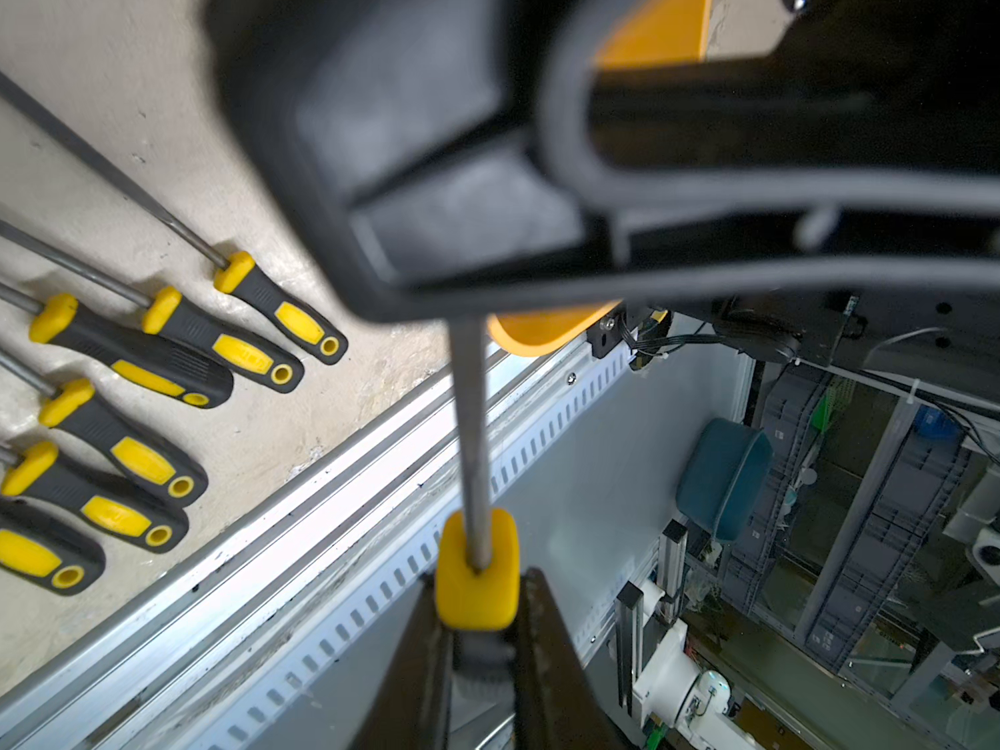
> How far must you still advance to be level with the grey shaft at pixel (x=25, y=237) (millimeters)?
62 mm
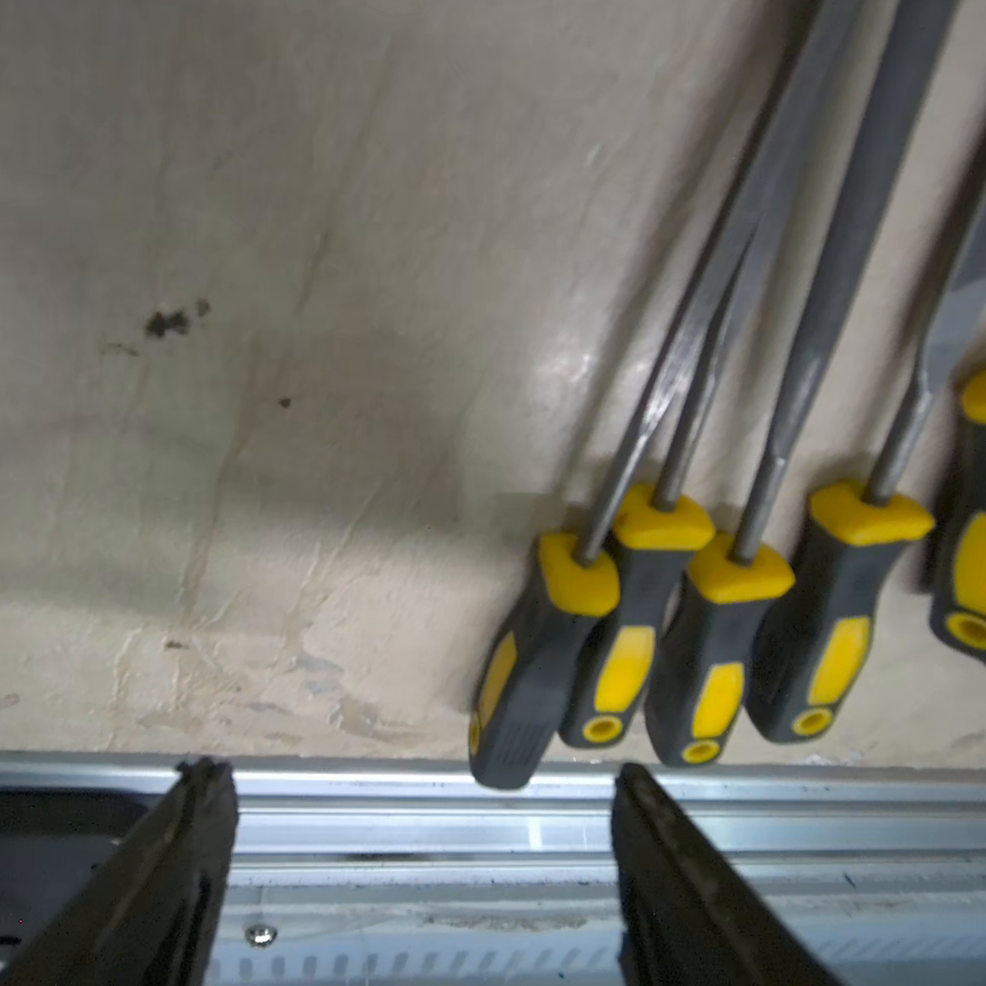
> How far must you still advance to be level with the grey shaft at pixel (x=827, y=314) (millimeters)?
17 mm
